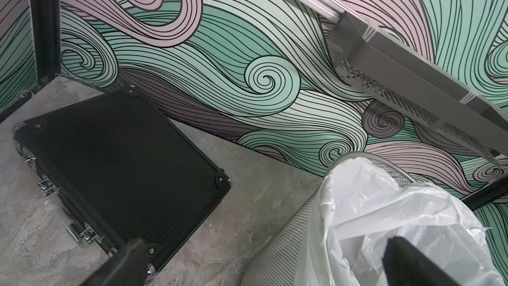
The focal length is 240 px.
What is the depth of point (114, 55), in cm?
53.2
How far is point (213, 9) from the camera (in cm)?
47.1
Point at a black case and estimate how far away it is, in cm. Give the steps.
Position in the image: (137, 184)
Endpoints: (52, 111), (186, 240)
Size in pixels = sqrt((186 - 52)**2 + (240 - 111)**2) = 186 px
Actual size ~ 29.8 cm
Distance = focal length * actual size / size in pixels = 240 * 29.8 / 186 = 38.5 cm
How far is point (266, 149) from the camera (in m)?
0.691
